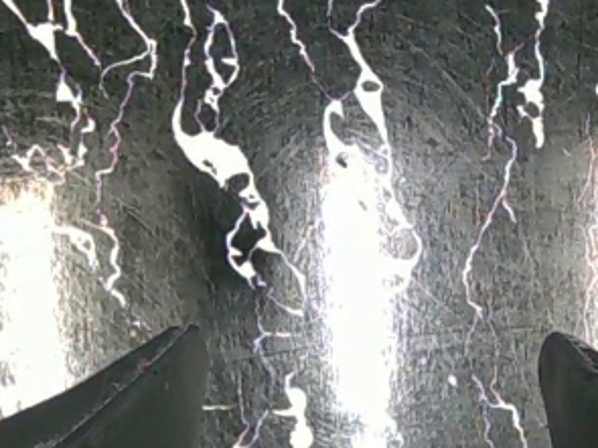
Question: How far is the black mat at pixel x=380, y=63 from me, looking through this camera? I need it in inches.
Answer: 11.8 inches

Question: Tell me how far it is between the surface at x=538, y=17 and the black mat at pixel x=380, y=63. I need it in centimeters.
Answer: 6.7 centimeters

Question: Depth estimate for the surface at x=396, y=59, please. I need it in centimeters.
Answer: 30.1 centimeters

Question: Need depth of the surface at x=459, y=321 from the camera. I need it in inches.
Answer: 12.3 inches

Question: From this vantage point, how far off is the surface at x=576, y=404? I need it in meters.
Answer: 0.124 meters

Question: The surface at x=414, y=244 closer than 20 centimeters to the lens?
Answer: No

